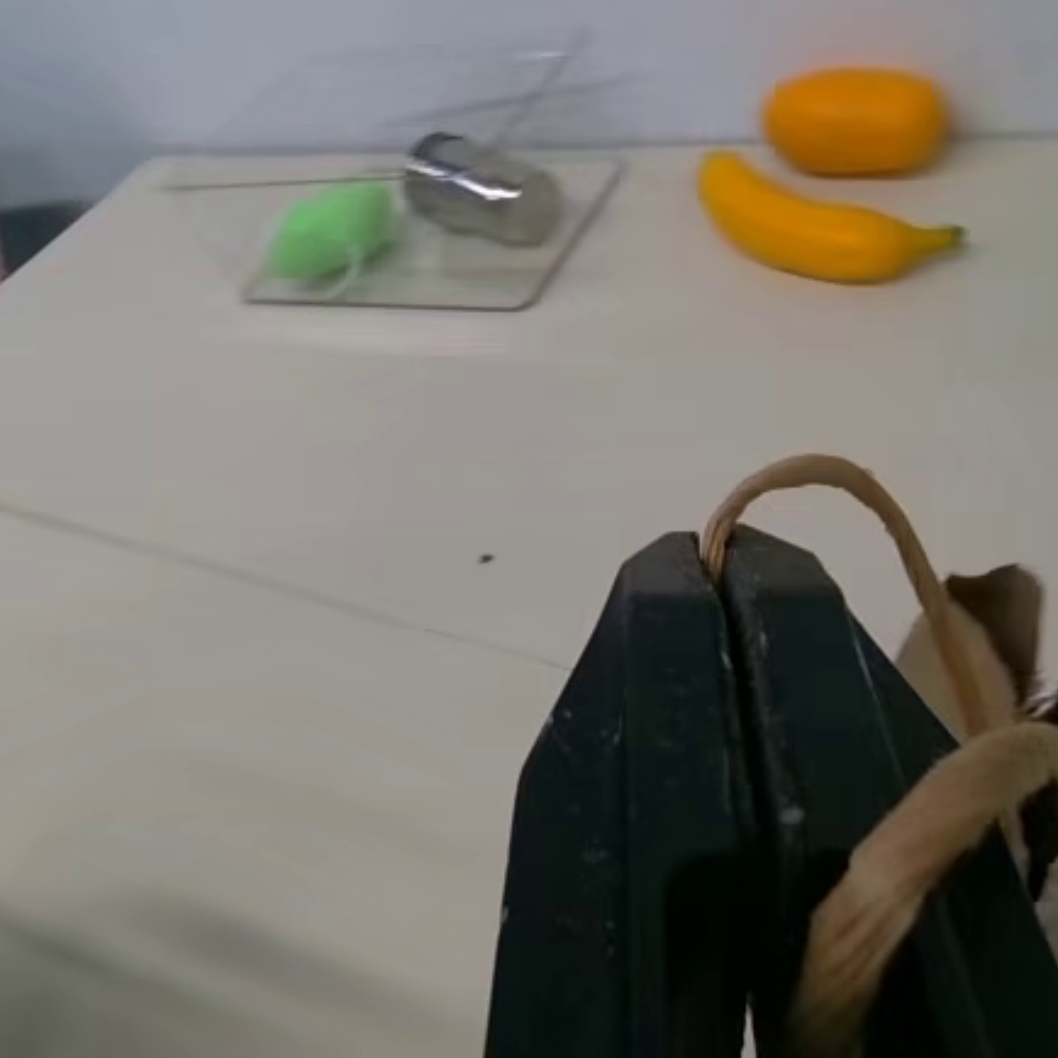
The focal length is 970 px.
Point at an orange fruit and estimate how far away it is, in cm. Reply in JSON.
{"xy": [849, 120], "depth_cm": 55.0}
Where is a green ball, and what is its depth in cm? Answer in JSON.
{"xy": [335, 230], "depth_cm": 61.3}
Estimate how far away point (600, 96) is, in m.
0.647
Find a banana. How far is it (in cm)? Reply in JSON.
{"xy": [810, 240], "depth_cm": 51.2}
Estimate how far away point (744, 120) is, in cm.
62.3
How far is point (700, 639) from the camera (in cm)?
7.2
